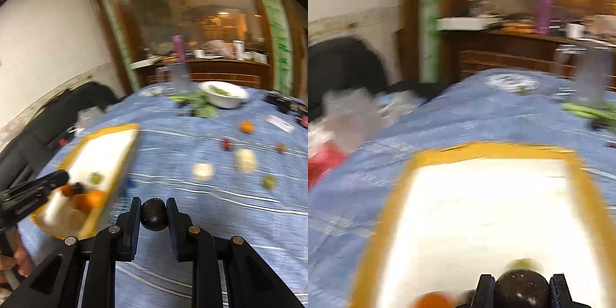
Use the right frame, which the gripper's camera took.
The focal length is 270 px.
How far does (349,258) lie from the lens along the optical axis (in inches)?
8.44

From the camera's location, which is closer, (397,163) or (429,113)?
(397,163)

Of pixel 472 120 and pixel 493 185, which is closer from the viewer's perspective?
pixel 493 185

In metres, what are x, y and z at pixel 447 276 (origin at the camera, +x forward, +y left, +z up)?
(0.204, 0.015, -0.098)

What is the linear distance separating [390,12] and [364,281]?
1740 mm

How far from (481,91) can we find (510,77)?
0.431 feet

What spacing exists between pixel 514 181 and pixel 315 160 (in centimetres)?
57.0

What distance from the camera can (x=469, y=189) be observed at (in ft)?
0.971

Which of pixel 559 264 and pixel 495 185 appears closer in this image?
pixel 559 264

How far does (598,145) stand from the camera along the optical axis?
0.388 metres

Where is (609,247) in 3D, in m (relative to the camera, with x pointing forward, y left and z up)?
(0.179, -0.115, -0.071)

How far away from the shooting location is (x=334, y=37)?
3.979 feet

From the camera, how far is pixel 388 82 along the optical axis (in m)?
1.342

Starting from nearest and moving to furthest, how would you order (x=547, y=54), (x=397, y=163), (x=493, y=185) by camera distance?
(x=493, y=185) < (x=397, y=163) < (x=547, y=54)

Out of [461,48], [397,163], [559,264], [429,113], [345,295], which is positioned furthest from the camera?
[461,48]

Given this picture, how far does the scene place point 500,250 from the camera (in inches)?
8.84

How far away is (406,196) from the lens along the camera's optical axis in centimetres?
27.8

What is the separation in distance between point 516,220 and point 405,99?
2.860 ft

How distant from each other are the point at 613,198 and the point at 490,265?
0.566ft

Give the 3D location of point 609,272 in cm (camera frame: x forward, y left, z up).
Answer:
(17.1, -11.3, -8.9)

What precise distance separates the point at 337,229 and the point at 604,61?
0.508 meters

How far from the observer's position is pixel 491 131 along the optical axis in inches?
15.97

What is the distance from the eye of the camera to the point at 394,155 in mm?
352
